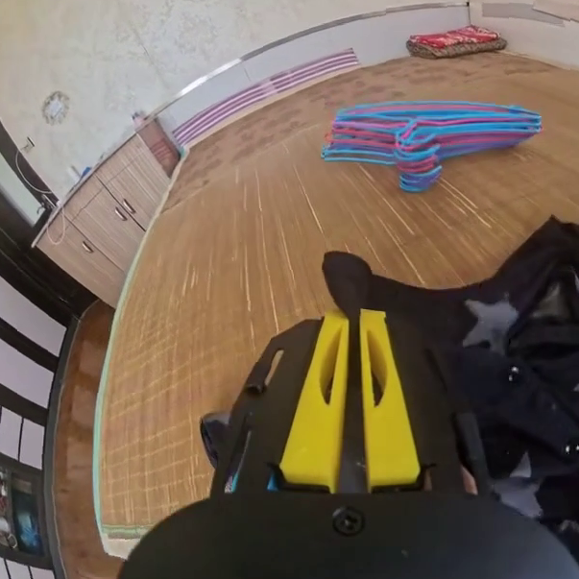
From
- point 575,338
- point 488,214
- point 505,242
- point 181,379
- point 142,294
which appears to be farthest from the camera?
point 142,294

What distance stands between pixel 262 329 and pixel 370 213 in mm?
338

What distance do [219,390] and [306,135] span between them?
105.8cm

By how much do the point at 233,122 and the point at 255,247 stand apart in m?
1.888

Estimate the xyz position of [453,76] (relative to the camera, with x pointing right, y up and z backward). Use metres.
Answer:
(0.812, 1.225, -1.051)

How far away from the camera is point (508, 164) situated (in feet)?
1.575

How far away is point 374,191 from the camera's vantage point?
0.615m

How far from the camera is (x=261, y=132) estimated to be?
143.8cm

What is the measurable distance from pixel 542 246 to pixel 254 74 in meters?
2.397

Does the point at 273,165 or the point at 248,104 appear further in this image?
the point at 248,104

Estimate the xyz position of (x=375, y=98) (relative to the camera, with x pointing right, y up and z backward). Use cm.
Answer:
(37.3, 97.0, -112.8)

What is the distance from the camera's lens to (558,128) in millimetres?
486

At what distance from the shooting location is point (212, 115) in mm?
2022

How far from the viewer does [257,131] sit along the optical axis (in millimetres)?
1506

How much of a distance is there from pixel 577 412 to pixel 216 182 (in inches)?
53.86

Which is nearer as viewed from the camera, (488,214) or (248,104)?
(488,214)

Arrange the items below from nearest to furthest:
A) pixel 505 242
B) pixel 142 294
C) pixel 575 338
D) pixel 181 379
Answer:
pixel 575 338 → pixel 505 242 → pixel 181 379 → pixel 142 294

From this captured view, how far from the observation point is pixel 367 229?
54.1 centimetres

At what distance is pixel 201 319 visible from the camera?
0.626m

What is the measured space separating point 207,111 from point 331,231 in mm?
2112

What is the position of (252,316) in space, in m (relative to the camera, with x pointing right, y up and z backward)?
(-0.076, -0.053, -0.548)

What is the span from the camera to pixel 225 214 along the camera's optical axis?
3.009 feet

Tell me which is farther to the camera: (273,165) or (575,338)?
(273,165)
